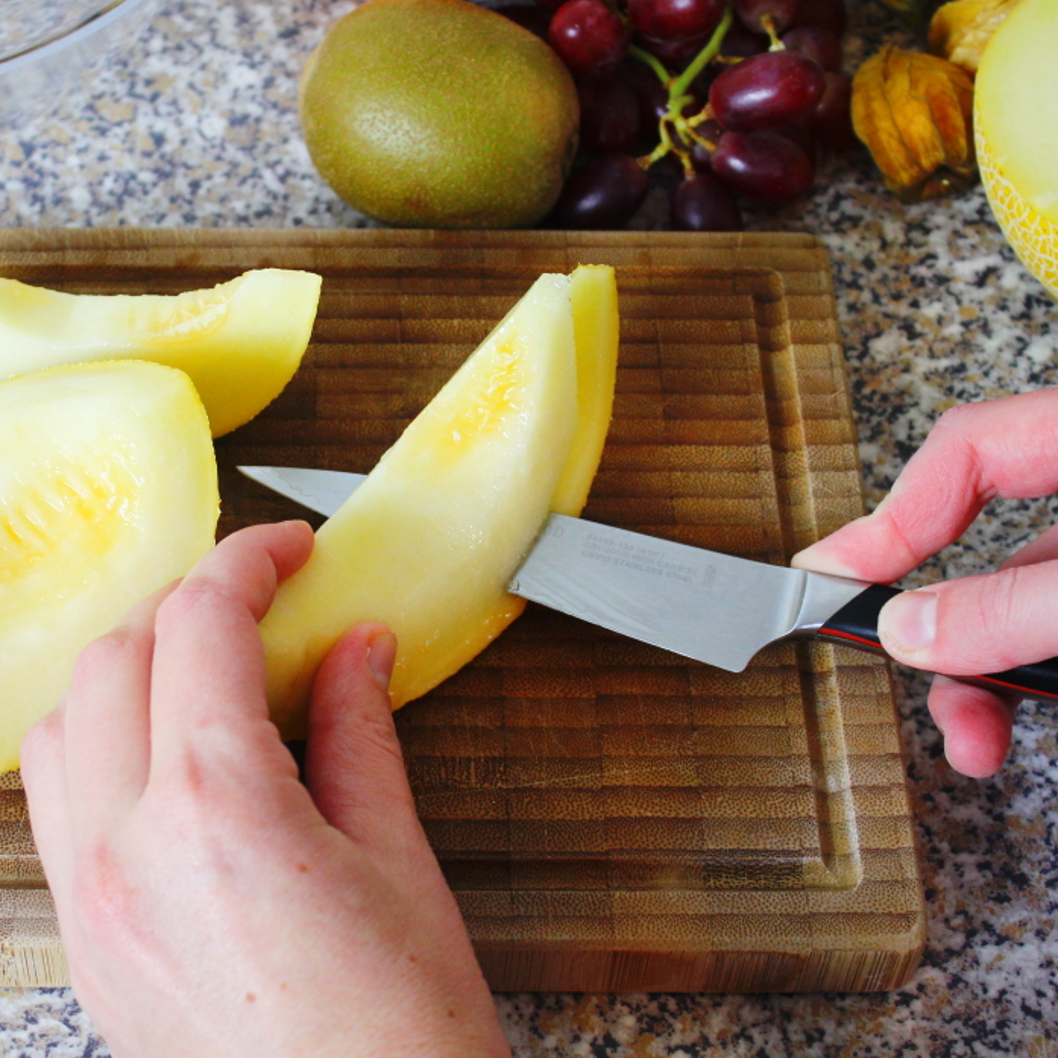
- Please check if the red grape located at x=767, y=90's width goes beyond 2.7 centimetres. (Y/N)
- N
- how long is the red grape located at x=767, y=90
Measure in cm. Say it as you would aloud.
- three centimetres
- Measure the straight-line distance from the grape stem located at x=680, y=99 to the red grape located at x=767, y=90. Measure in cm. Say it as you would aloud.
- three centimetres
